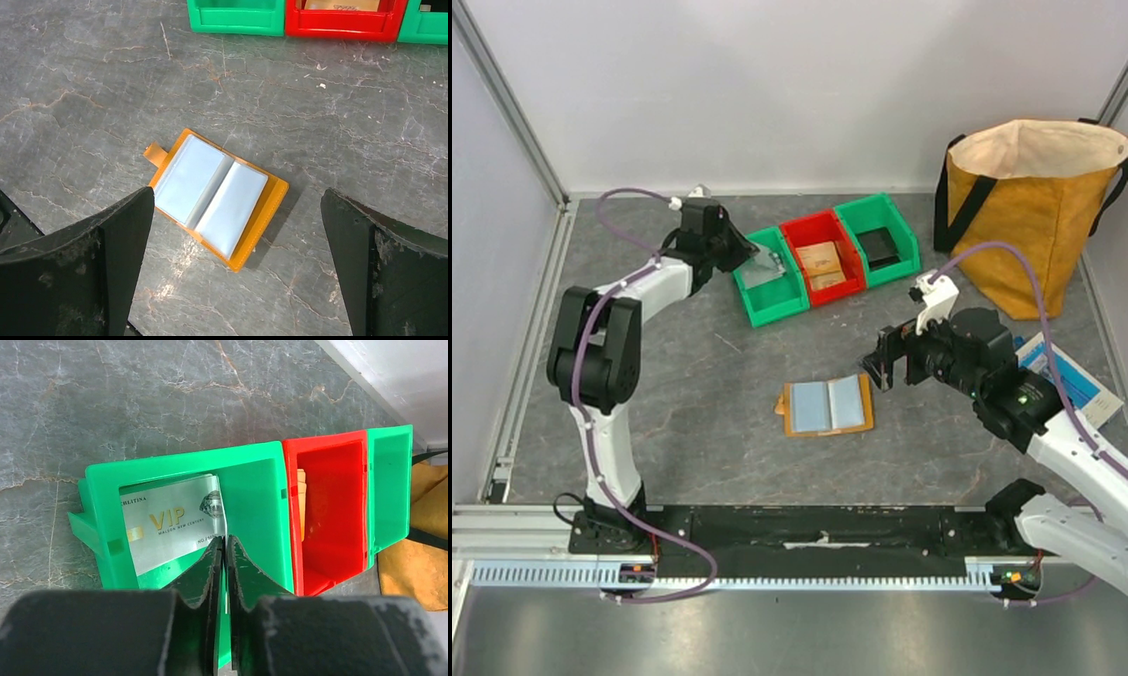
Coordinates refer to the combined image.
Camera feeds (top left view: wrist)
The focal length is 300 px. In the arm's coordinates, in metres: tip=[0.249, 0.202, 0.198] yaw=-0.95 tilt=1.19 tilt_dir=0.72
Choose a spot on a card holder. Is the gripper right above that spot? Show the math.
Card holder: pixel (218, 198)
Where the gripper would land: (277, 222)
Error right in the image ≈ -0.064 m
Error up in the image ≈ 0.027 m
Image right, in the arm's axes = (cos(yaw), sin(yaw)) = (cos(-0.95), sin(-0.95)) = (0.582, -0.813)
Image up, in the arm's axes = (-sin(yaw), cos(yaw)) = (0.813, 0.582)
Move = error right · image right + error up · image up = -0.064 · (0.582, -0.813) + 0.027 · (0.813, 0.582) = (-0.015, 0.068) m
Goal = tip + move = (0.249, 0.202) + (-0.015, 0.068) = (0.234, 0.270) m
Length of the move = √((-0.015)² + 0.068²) = 0.070 m
Lined up (within 0.02 m)? 0.070 ≥ 0.02, so no
